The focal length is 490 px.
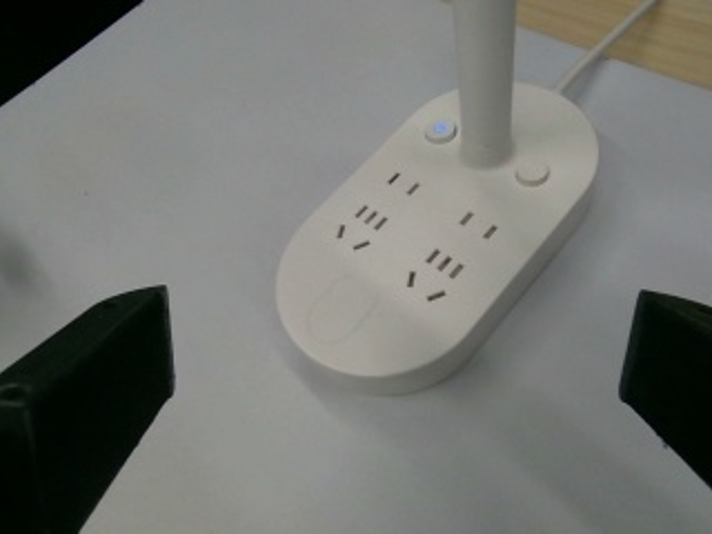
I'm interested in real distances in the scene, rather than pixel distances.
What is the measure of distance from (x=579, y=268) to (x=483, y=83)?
0.097 metres

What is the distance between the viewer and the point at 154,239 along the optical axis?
0.995 ft

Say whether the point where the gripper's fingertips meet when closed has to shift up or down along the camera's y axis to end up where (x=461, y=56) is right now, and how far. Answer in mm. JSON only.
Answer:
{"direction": "up", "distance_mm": 86}

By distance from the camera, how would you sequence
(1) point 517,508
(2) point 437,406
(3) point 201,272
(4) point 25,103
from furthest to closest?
(4) point 25,103
(3) point 201,272
(2) point 437,406
(1) point 517,508

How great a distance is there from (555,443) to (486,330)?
5.2 centimetres

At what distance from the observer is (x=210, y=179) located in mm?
317

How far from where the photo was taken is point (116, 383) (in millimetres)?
73

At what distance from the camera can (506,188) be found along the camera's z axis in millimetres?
222

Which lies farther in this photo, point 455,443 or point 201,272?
point 201,272

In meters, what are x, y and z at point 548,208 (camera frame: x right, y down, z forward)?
(0.084, -0.026, 0.212)

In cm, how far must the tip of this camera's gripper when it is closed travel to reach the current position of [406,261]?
10.5

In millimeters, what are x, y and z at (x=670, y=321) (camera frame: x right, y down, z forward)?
(52, 9, 81)

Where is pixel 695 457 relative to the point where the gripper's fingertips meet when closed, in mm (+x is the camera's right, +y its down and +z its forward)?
(48, 24, -34)

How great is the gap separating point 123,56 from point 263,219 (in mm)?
255

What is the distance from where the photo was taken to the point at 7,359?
0.285m

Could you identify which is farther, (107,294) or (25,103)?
(25,103)

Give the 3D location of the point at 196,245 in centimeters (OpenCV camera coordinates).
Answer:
(-9.7, -1.3, 29.2)

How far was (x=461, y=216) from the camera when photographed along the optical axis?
0.722ft

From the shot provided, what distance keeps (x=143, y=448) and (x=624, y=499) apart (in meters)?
0.211

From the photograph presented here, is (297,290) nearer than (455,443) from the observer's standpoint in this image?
No

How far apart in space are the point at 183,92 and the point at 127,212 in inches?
4.45

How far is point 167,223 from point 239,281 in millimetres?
75

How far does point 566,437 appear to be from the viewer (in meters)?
0.193

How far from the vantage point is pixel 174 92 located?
0.375m

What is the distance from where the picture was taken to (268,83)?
351 mm

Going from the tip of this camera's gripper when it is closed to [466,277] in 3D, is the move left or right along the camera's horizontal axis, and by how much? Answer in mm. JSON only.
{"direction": "right", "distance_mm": 40}

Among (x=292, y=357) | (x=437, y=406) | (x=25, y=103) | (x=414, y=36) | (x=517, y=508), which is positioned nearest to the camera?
(x=517, y=508)
